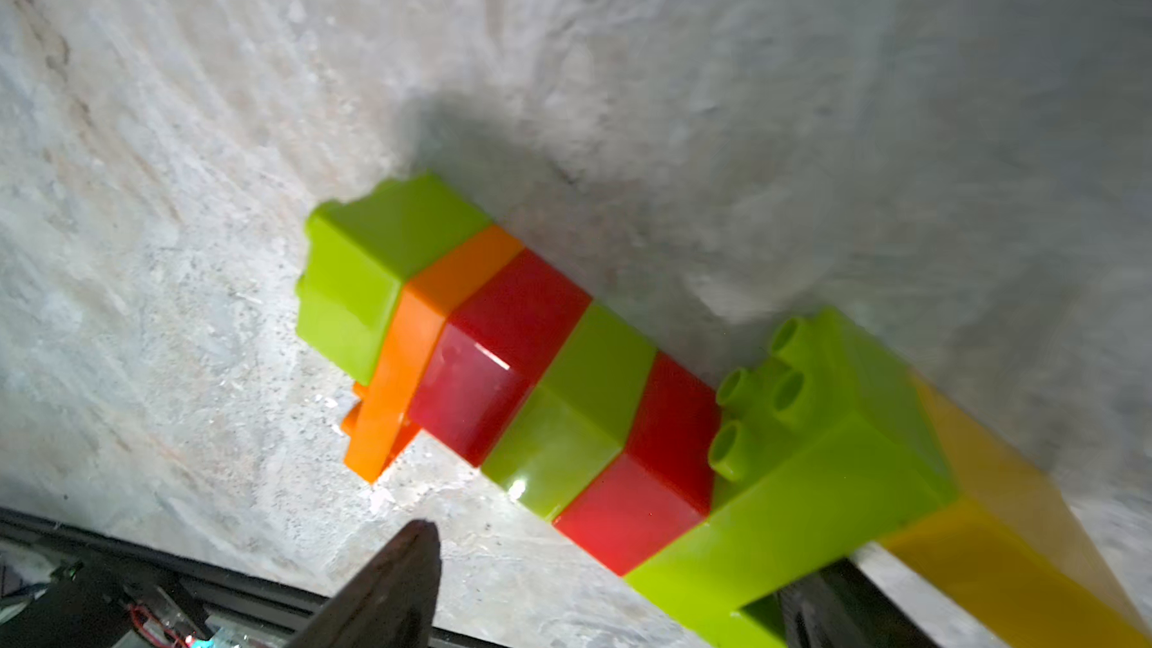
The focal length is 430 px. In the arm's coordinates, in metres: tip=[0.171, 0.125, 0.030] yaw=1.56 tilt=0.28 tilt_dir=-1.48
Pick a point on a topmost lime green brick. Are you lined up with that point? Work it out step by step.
Topmost lime green brick: pixel (382, 236)
Where the gripper would land: (601, 542)
Offset right in the picture ≈ -0.044 m
Offset up in the picture ≈ 0.060 m
Picture right, in the arm's axes = (cos(yaw), sin(yaw)) = (cos(1.56), sin(1.56)) = (0.011, 1.000)
Picture up, in the arm's axes = (-sin(yaw), cos(yaw)) = (-1.000, 0.011)
Move = offset right × picture right + offset up × picture up = -0.044 × (0.011, 1.000) + 0.060 × (-1.000, 0.011) = (-0.060, -0.043) m
Goal = tip + move = (0.171, 0.125) + (-0.060, -0.043) = (0.111, 0.082) m
Length of the move = √((-0.060)² + (-0.043)²) = 0.074 m
Lined up (within 0.02 m)? 0.074 ≥ 0.02, so no
